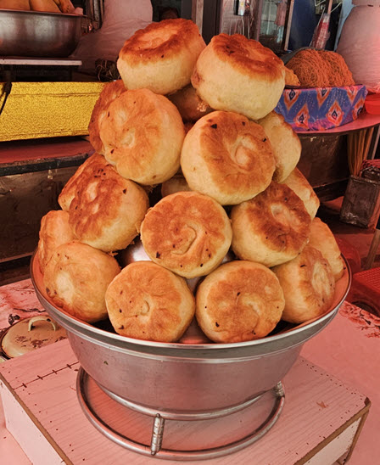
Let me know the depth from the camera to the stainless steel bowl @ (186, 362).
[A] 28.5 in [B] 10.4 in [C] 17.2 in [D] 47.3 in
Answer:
[A] 28.5 in
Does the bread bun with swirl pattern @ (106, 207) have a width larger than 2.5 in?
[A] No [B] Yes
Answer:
[B] Yes
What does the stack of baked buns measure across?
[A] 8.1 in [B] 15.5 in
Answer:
[B] 15.5 in
